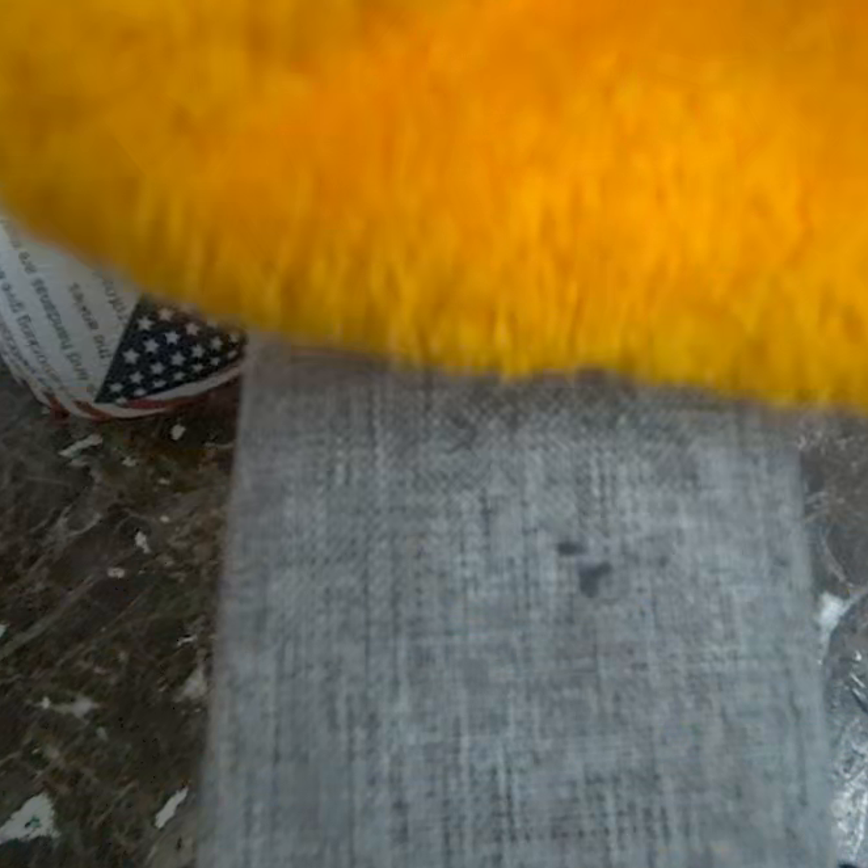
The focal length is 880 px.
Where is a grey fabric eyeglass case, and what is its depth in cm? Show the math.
Location: (501, 721)
Edges: (203, 773), (828, 805)
Apparent size = √((828 − 203)² + (805 − 773)²) = 626 px
Physical size ≈ 5.5 cm
Distance = focal length × physical size / apparent size = 880 × 5.5 / 626 = 7.7 cm
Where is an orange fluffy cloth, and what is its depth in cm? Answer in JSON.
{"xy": [704, 108], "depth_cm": 7.2}
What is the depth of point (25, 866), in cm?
16.0
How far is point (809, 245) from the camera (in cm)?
7.2
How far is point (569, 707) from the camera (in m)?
0.077
